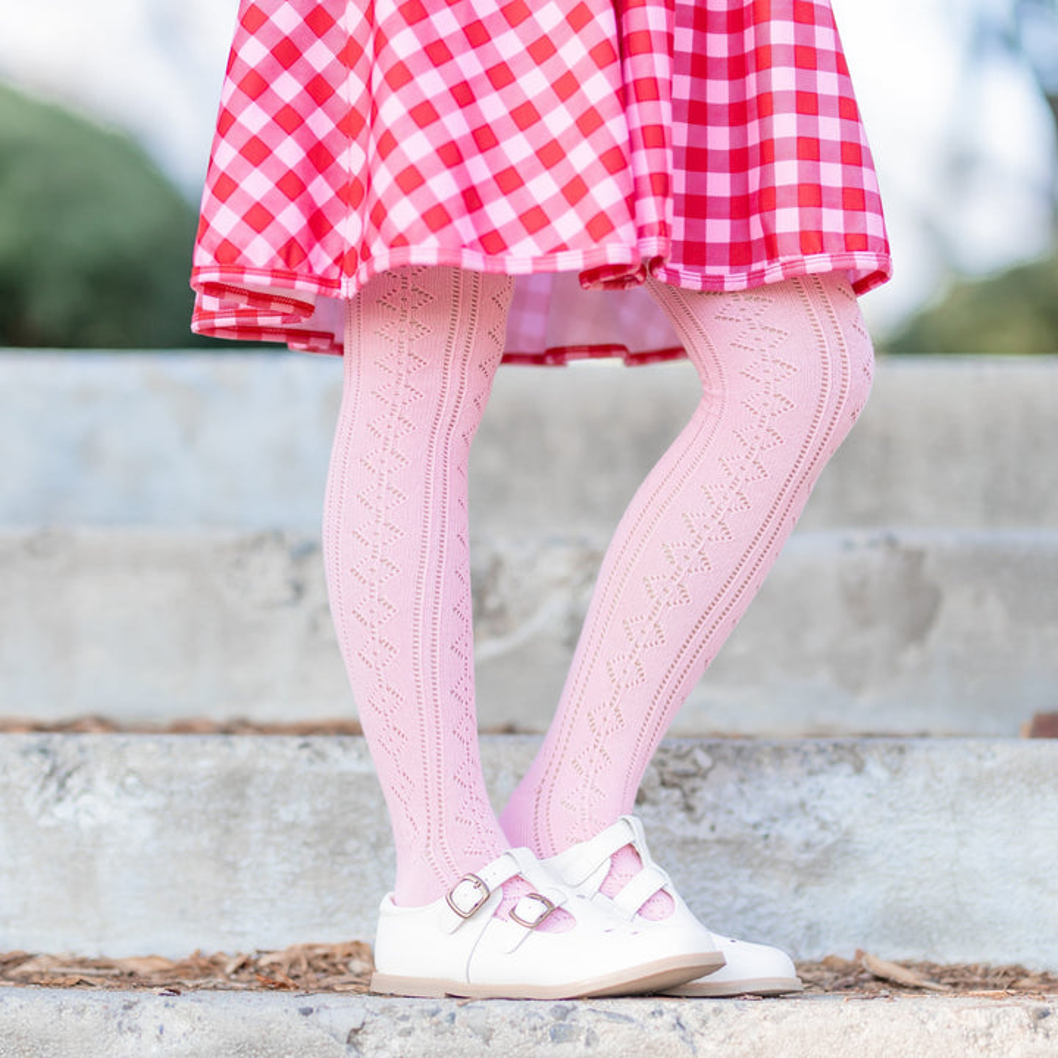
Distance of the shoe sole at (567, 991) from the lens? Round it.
Approximately 94cm.
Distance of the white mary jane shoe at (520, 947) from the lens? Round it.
Approximately 95cm.
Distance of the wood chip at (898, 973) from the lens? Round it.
Approximately 110cm.
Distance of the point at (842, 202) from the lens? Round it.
Approximately 94cm.
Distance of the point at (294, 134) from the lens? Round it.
Approximately 96cm.
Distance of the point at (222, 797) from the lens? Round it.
Approximately 117cm.
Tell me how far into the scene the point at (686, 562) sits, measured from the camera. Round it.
Approximately 97cm.
